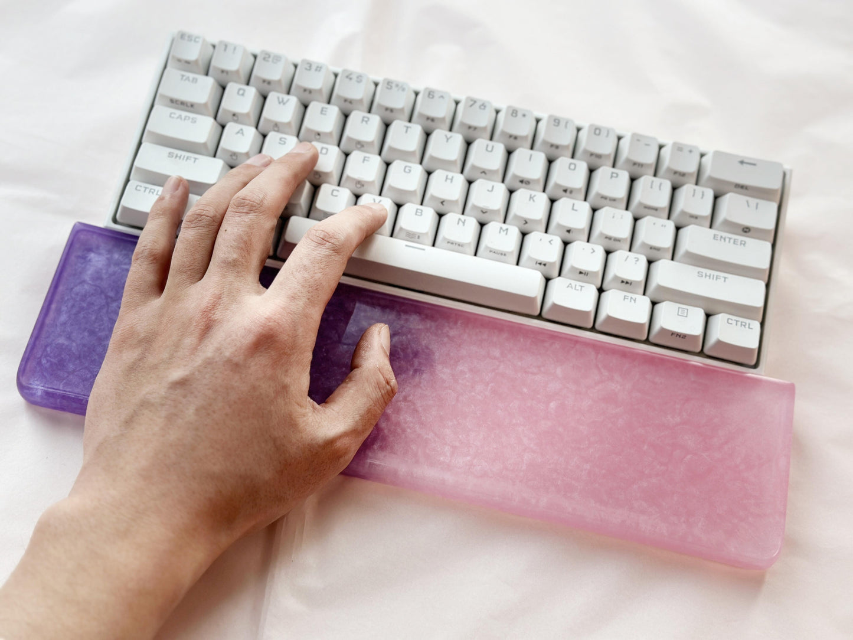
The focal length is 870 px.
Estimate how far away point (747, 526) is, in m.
0.372
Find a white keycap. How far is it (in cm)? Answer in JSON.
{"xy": [435, 271], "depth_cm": 37.6}
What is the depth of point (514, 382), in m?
0.382
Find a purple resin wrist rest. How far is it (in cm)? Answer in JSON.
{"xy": [502, 414], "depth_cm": 37.8}
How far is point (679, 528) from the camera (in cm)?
37.0
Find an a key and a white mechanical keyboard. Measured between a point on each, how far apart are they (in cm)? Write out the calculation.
A key: at (705, 289), depth ≈ 37.8 cm
White mechanical keyboard: at (486, 201), depth ≈ 38.4 cm
Offset across the image ≈ 10.3 cm
Depth offset = 38.4 − 37.8 = 0.6 cm
Straight-line distance = √(offset across the image² + depth offset²) = √(10.3² + 0.6²) = 10.3 cm
